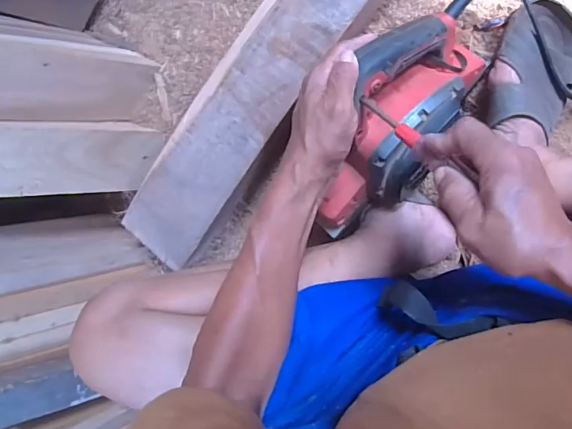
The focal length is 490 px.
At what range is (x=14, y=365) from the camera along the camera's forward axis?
1.896 feet

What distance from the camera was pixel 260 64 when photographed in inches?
20.96

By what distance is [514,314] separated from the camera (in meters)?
0.373

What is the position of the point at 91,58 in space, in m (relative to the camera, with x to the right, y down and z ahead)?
(-0.252, -0.186, 0.558)

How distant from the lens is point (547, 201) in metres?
0.307

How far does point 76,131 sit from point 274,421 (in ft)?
1.368

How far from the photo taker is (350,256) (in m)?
0.538

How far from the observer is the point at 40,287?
592 millimetres

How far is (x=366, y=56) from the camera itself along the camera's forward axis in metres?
0.420

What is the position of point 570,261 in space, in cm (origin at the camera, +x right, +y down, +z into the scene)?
(19.1, 3.6, 29.0)

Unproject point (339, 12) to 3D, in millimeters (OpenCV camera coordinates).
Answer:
(54, -217, 493)

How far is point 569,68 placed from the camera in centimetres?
48.9

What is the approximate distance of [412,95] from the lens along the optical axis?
478 millimetres

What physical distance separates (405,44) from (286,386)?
0.343 meters
